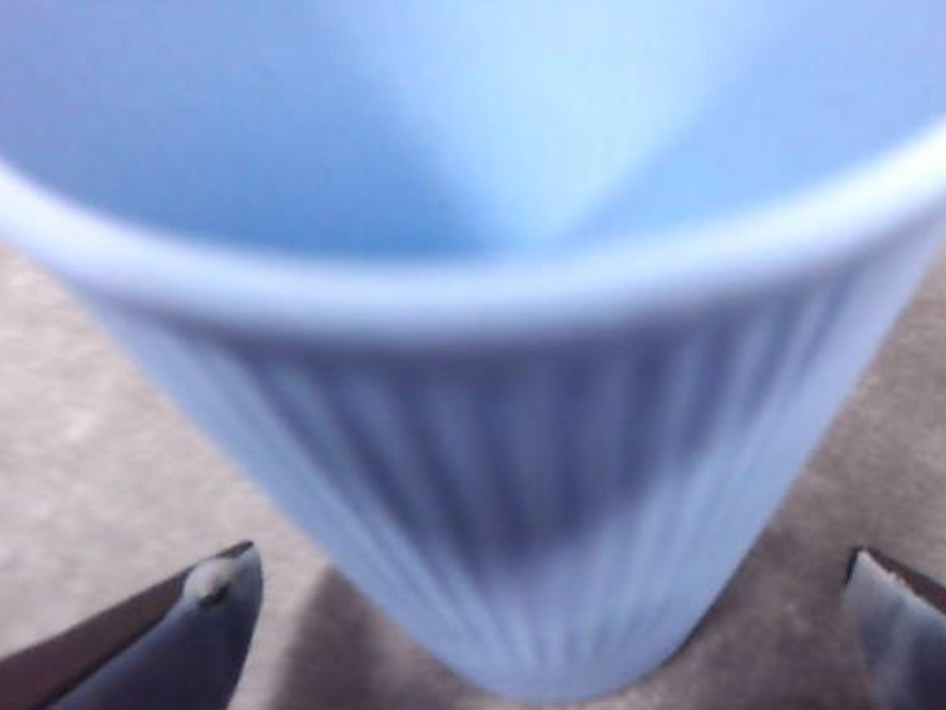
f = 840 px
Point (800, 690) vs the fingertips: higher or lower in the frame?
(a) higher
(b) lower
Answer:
b
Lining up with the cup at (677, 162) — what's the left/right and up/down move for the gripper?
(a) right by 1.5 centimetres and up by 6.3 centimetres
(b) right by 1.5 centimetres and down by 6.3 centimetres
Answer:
a
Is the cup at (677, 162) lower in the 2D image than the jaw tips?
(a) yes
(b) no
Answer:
b
